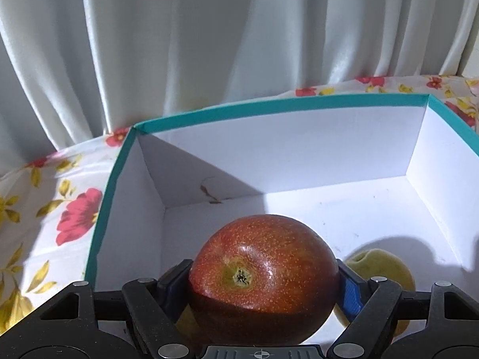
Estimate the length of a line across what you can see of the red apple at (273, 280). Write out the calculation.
True span ≈ 5.9 cm
Opposite edges: (189, 280), (339, 280)
Apparent span = 339 - 189 = 150 px
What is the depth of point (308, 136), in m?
0.267
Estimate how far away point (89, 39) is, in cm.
29.9
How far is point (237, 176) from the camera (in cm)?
29.2
